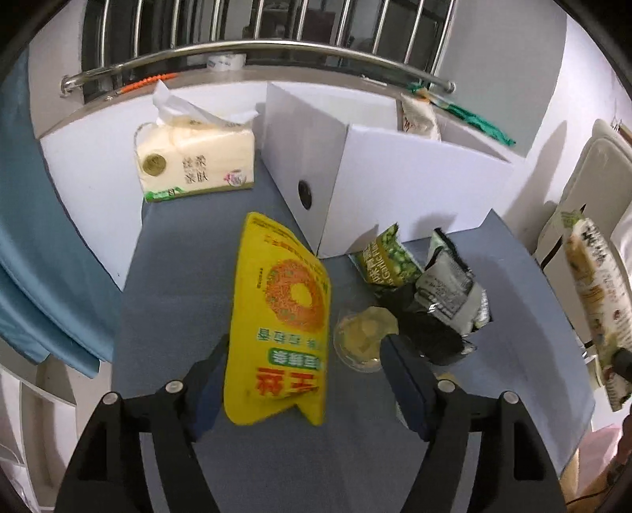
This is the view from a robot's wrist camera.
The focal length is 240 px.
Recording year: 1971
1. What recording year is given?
The year 1971
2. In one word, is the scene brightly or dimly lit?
Brightly
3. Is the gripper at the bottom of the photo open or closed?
It is open
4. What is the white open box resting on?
The white open box is on the grey-blue table.
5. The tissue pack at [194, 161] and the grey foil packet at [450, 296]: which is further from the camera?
The tissue pack
